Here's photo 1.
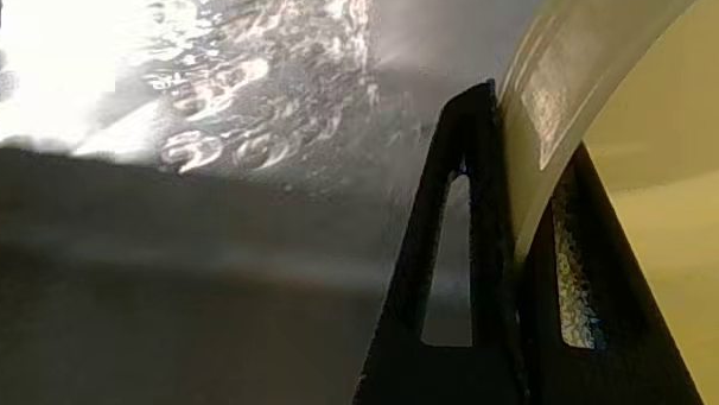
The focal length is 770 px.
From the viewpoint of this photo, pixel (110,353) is 33.4 cm away.
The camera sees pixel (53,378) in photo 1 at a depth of 31.4 cm.
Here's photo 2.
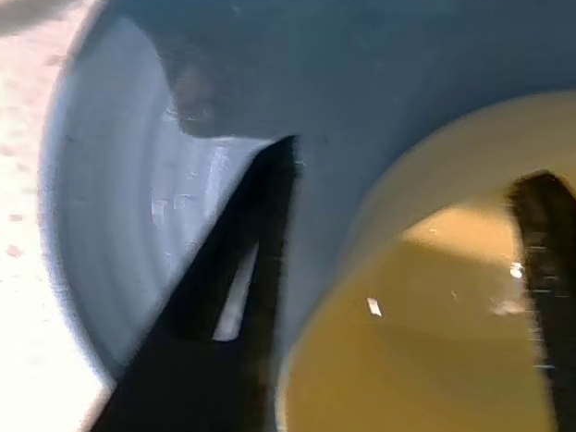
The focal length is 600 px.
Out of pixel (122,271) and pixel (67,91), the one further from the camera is pixel (122,271).
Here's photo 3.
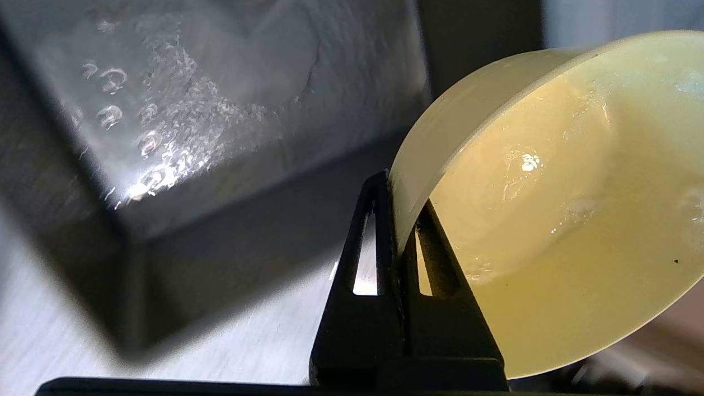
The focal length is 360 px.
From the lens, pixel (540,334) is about 13.9 cm away.
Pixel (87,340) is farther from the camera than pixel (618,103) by 10.2 cm.
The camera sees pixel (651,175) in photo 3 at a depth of 13.5 cm.
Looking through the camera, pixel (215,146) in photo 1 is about 34.5 cm away.
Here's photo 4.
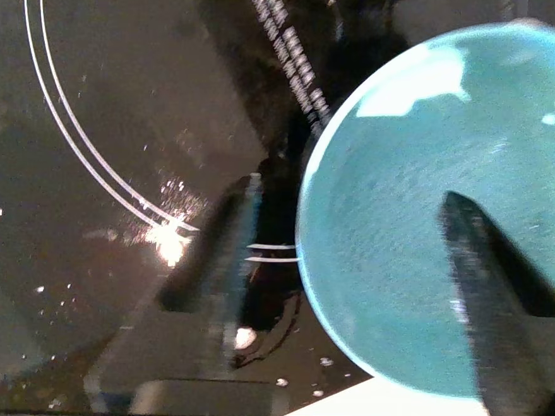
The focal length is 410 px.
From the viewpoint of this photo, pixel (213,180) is 16.9 cm away.
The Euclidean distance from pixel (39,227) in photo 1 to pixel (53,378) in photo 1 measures 7.3 cm.
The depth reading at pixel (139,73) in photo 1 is 32.0 cm.
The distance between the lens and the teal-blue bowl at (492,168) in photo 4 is 14.4 cm.
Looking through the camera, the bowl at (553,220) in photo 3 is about 16.0 cm away.
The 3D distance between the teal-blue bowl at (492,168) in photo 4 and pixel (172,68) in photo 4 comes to 12.7 cm.
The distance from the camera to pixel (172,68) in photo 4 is 16.1 cm.
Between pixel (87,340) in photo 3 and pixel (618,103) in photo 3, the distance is 31.6 cm.
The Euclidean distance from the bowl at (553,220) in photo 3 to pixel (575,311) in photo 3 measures 4.0 cm.
